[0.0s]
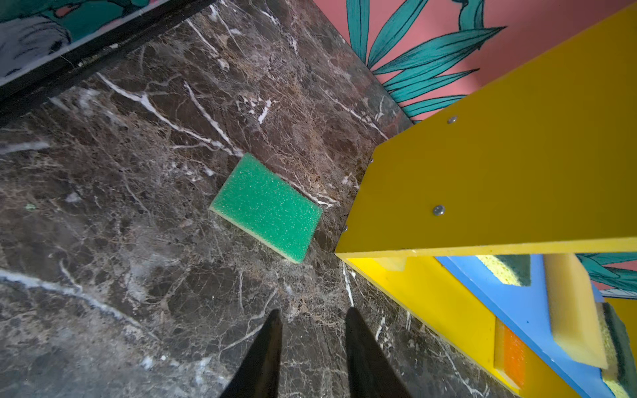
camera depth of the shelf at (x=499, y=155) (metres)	0.191
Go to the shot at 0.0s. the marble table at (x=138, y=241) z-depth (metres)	0.197
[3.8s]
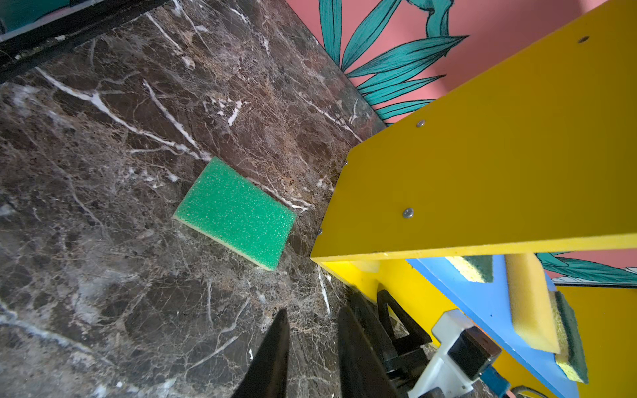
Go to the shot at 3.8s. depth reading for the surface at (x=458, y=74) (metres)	0.419
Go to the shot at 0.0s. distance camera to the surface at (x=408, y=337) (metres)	0.339
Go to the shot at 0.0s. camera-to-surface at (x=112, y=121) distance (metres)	0.208
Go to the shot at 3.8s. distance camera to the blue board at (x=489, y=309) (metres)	0.254
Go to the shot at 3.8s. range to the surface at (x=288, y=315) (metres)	0.264
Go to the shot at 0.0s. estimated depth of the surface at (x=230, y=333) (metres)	0.218
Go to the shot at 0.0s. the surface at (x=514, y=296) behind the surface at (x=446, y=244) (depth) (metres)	0.055
